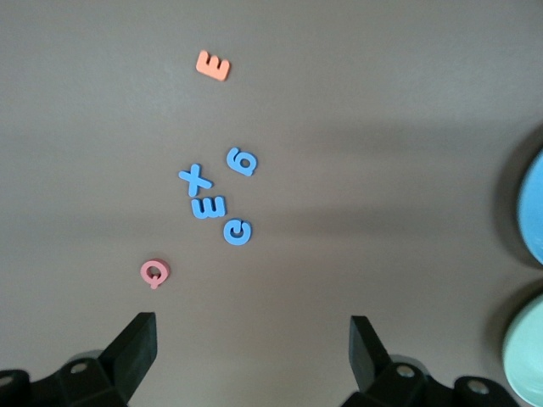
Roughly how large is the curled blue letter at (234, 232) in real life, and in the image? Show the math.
True span ≈ 3.3 cm
Edges: (223, 232), (251, 232)
Apparent span = 251 − 223 = 28 px
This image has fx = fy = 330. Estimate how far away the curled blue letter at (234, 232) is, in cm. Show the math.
Depth = focal length × true span ÷ apparent span = 330 × 3.3 ÷ 28 = 38.9 cm
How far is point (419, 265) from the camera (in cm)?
40.6
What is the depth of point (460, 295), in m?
0.417
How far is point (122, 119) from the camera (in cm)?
36.0
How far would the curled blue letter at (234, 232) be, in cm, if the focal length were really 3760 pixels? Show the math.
Depth = focal length × true span ÷ apparent span = 3760 × 3.3 ÷ 28 = 443.1 cm
